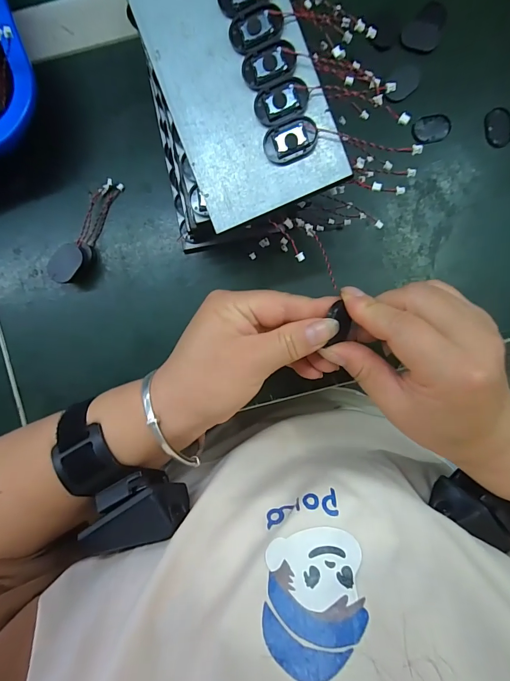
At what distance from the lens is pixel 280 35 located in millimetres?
183

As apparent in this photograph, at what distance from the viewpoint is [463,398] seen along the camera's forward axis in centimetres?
17.0

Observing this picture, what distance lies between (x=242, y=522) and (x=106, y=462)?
0.088 m

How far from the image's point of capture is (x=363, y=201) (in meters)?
0.271

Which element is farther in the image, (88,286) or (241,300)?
(88,286)

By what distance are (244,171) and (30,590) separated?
27.1 cm

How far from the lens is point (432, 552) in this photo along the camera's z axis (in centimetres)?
18.9

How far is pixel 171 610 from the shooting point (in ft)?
0.539

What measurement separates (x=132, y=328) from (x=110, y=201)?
0.100 m

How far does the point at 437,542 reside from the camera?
0.630 ft

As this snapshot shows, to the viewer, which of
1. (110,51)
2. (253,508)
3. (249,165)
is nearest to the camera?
(249,165)

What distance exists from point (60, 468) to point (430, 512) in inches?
8.65

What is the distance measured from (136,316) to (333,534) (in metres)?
0.205

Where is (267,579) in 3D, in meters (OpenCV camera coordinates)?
(0.007, 0.123, 0.182)

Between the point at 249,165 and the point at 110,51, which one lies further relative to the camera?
the point at 110,51

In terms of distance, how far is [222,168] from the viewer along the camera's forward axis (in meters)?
0.195

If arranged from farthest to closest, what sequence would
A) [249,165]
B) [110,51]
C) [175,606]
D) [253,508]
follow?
[110,51]
[253,508]
[249,165]
[175,606]

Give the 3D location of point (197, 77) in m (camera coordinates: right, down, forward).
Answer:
(-0.032, -0.143, 0.192)

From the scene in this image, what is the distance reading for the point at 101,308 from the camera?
0.909 ft

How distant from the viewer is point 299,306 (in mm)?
204

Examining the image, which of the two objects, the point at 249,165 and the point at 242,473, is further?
the point at 242,473

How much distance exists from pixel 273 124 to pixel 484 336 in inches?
6.04

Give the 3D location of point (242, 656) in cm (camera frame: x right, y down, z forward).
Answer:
(-0.6, 14.0, 15.6)
